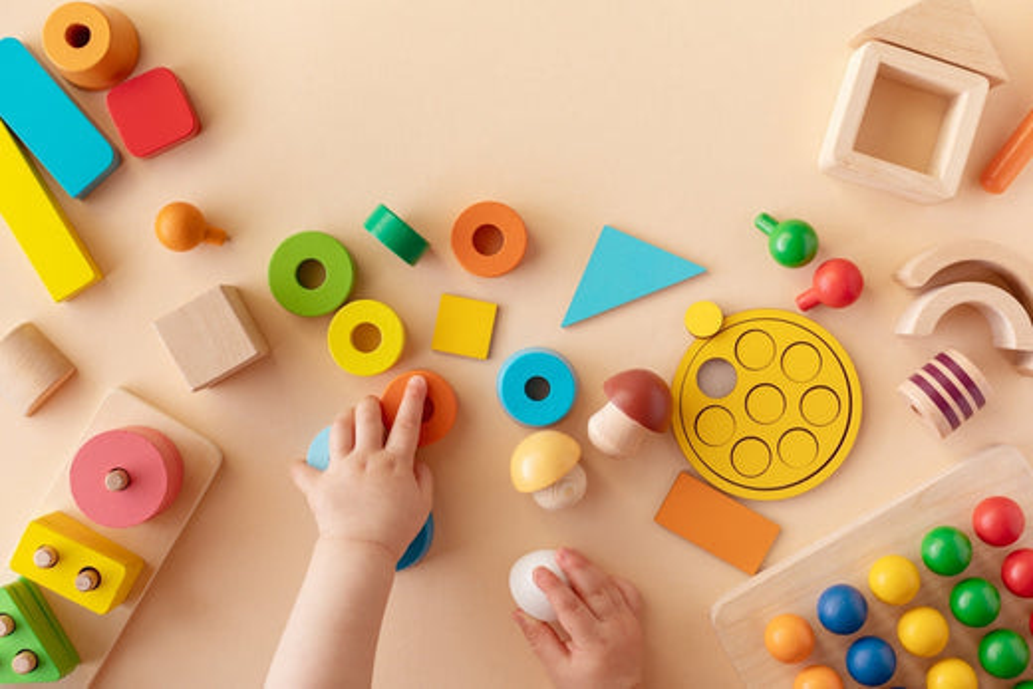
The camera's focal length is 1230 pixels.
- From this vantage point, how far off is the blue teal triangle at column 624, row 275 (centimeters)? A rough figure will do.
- Maybe 70 cm.
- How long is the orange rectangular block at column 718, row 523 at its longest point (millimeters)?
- close to 65 mm
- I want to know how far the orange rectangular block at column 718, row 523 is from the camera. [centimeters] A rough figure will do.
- Roughly 70 cm.
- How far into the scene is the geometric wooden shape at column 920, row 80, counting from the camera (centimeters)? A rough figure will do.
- The depth is 68 cm.
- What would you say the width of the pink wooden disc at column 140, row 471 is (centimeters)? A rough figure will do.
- I'd put it at 6 cm.
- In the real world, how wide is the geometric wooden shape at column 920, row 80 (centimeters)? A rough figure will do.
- About 9 cm across.
